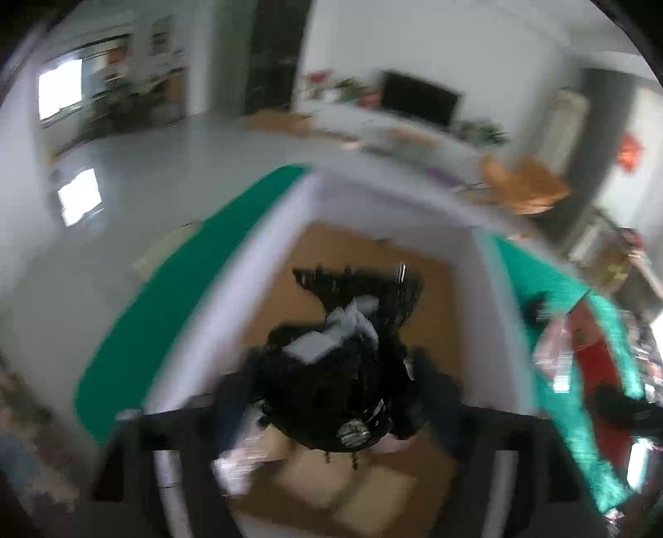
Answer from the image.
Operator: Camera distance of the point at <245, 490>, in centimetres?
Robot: About 16.6 centimetres.
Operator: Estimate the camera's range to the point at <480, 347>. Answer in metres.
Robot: About 0.279 metres.
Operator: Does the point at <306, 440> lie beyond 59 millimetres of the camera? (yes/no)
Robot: Yes.
